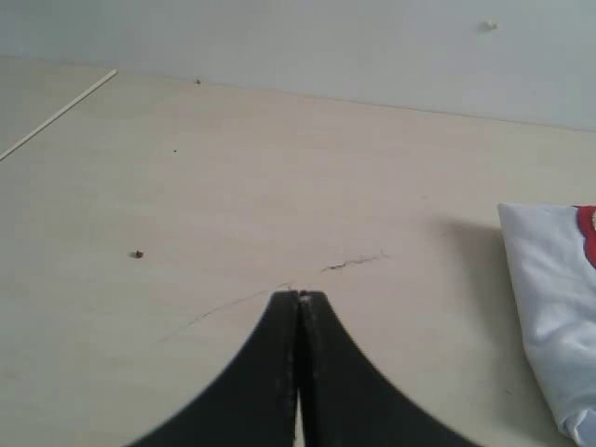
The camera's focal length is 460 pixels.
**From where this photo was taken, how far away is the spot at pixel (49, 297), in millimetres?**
Roughly 339 millimetres from the viewpoint.

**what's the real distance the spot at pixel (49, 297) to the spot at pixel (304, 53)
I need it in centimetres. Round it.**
45 centimetres

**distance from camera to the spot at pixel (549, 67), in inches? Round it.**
24 inches or so.

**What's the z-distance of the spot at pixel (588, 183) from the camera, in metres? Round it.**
Close to 0.52 metres.

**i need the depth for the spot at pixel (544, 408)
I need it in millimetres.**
291 millimetres.

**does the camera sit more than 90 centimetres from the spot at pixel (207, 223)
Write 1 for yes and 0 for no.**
0

